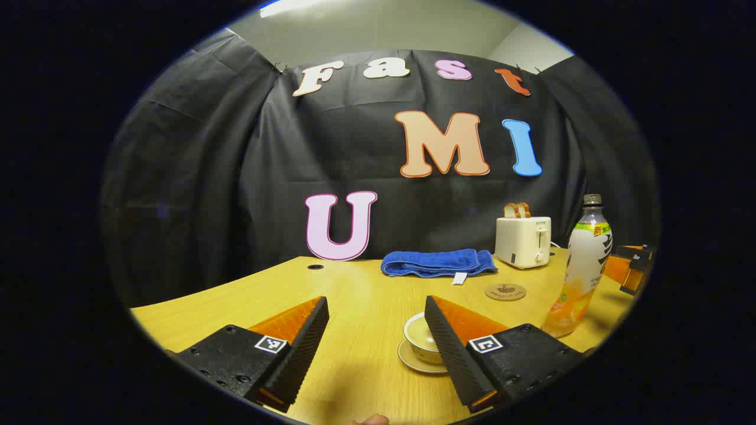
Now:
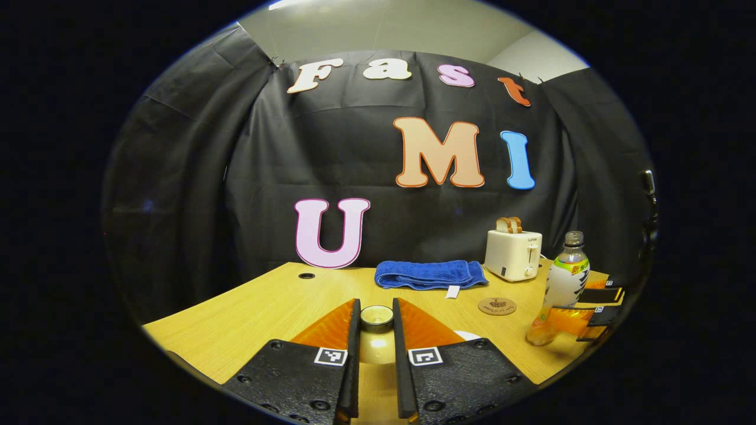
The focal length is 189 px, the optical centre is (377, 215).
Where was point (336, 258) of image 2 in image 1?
[345, 250]
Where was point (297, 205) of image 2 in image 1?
[308, 201]
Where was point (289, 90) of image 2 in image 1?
[294, 93]
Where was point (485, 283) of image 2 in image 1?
[494, 270]
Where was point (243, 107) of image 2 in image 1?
[251, 111]
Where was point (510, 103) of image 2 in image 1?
[509, 93]
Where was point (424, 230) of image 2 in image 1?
[432, 220]
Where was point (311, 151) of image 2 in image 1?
[319, 149]
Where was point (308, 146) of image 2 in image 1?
[315, 144]
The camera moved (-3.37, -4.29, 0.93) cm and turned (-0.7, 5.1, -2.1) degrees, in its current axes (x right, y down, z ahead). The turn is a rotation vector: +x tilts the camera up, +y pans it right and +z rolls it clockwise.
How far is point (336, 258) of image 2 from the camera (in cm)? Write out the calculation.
Match in image 1: (345, 250)
Lens distortion: too large to triangulate
Depth ≈ 65.1 cm
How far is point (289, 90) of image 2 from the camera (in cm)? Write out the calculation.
Match in image 1: (294, 93)
Lens distortion: too large to triangulate
Depth ≈ 71.5 cm
